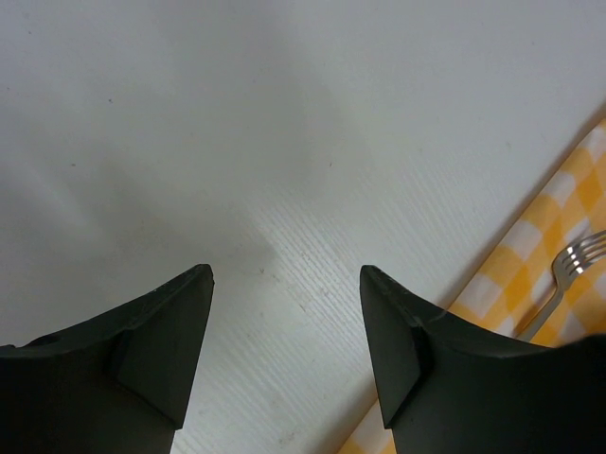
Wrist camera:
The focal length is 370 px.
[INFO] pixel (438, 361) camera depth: 7.0 cm
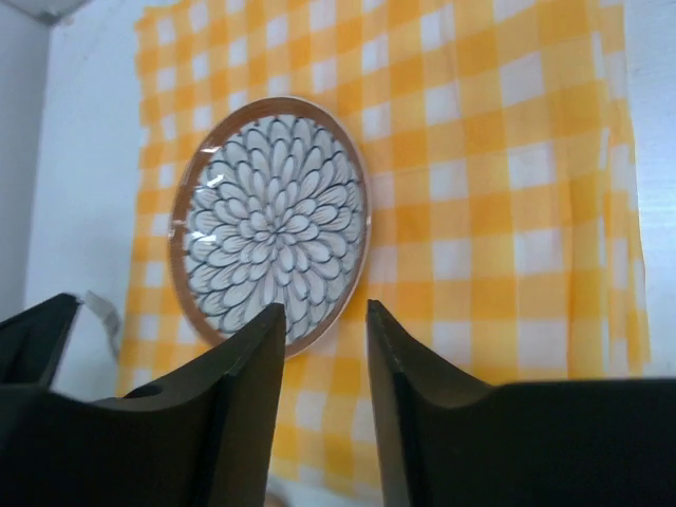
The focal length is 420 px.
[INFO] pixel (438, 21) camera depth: 27.8 cm
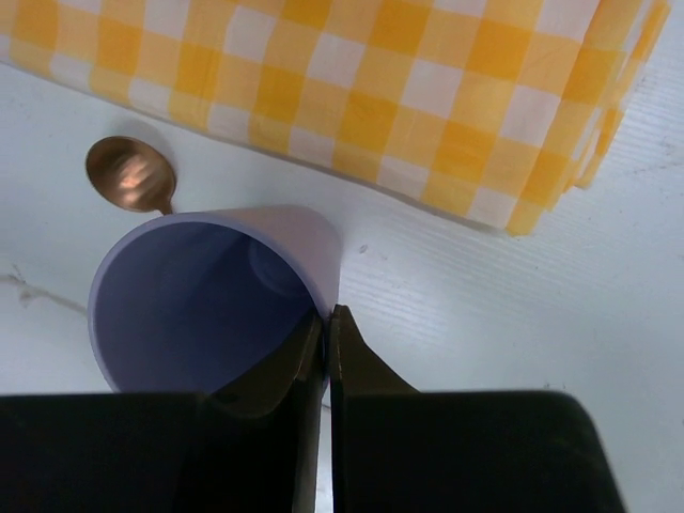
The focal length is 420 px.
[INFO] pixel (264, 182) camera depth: 26.4 cm
